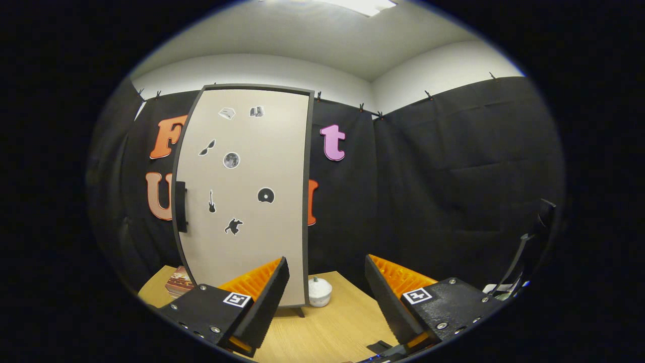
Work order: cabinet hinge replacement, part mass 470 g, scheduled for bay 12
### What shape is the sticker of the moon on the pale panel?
Round, like a circle.

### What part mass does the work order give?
470 g

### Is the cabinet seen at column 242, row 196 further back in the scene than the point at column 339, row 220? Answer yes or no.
No

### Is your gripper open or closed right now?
My gripper is open.

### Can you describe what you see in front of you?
A tall, pale panel like a cabinet door, with a dark handle and several stickers on it, stands on a light wooden surface. Behind it hang black curtains with colourful letters on them, and a small white round object sits near its base. My two gripper fingers, with orange inner sides, reach in from the bottom of the view.

